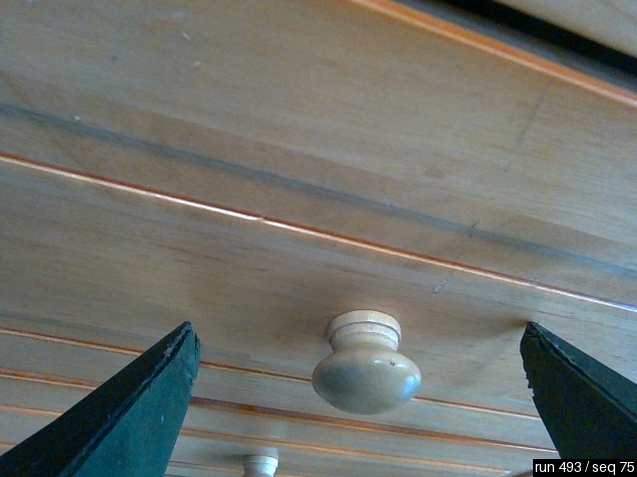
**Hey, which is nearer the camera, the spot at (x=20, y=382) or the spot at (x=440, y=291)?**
The spot at (x=440, y=291).

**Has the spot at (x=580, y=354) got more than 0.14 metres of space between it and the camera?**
No.

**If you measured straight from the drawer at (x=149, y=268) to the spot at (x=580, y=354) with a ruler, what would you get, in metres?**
0.095 metres.

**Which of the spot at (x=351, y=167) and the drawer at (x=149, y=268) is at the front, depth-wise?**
The spot at (x=351, y=167).

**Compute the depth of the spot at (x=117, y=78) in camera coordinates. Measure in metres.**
0.054 metres.

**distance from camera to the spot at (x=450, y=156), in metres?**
0.062 metres.

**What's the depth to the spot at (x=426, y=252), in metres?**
0.080 metres.

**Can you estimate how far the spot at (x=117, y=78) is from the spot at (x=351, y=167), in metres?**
0.036 metres.

